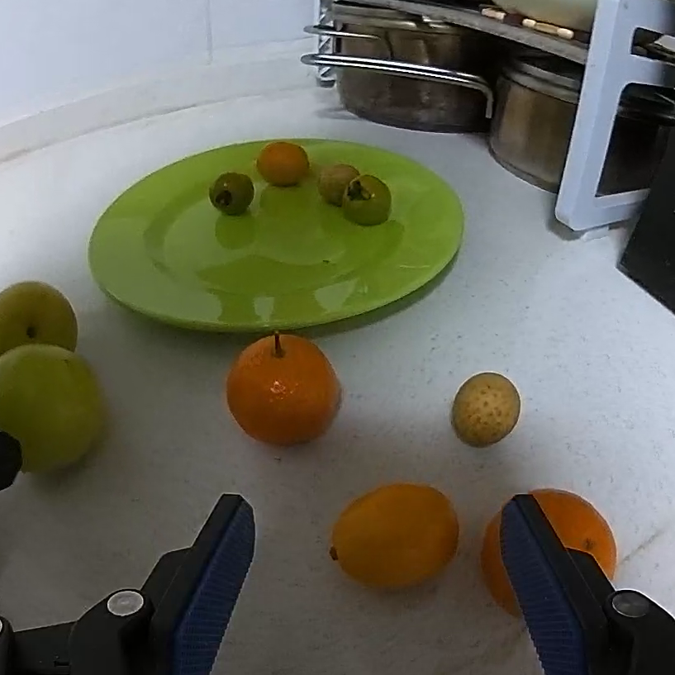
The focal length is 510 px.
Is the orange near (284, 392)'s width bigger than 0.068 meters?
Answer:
no
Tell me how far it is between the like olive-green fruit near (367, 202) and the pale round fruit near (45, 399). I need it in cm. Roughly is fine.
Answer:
Best guess: 20 centimeters.
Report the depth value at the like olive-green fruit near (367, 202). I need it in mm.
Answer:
Maybe 282 millimeters.
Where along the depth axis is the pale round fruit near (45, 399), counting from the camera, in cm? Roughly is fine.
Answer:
About 15 centimeters.
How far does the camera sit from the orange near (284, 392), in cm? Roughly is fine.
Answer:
Maybe 17 centimeters.
